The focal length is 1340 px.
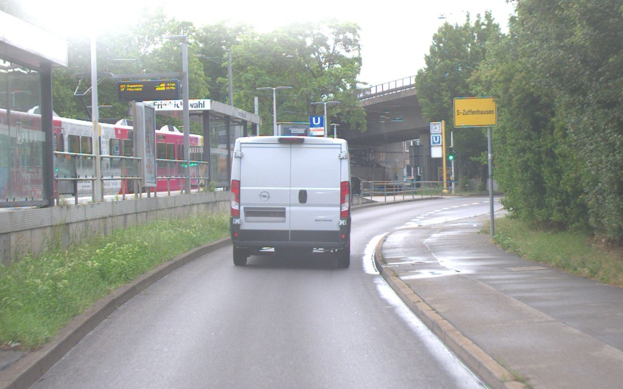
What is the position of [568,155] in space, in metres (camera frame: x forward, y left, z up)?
(24.00, -4.61, 0.69)

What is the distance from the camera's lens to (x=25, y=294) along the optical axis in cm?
1249

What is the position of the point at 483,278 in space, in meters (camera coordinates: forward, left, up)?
(18.33, -2.35, -1.14)

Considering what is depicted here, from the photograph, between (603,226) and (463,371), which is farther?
(603,226)

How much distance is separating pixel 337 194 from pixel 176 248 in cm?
300

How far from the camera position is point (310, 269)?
22274mm

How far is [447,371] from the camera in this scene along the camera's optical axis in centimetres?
1072

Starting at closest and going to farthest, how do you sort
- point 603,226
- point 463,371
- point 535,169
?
1. point 463,371
2. point 603,226
3. point 535,169

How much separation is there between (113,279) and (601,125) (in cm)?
758

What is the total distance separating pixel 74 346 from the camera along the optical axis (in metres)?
11.3

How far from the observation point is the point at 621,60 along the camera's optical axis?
18.5 metres

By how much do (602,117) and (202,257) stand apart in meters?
7.87

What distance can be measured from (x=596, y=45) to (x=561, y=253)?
5122mm

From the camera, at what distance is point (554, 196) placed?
2672cm

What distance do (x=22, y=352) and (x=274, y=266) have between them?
12683mm

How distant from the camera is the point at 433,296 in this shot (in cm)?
1609

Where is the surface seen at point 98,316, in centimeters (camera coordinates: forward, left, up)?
(1342, 214, -121)

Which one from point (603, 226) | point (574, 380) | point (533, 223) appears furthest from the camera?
point (533, 223)

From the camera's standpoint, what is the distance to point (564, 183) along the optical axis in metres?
25.4

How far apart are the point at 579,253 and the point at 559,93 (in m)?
5.58

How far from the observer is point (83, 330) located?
1224 cm

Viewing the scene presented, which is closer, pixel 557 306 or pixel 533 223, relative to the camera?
pixel 557 306

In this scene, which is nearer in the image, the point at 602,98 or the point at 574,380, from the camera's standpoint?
the point at 574,380
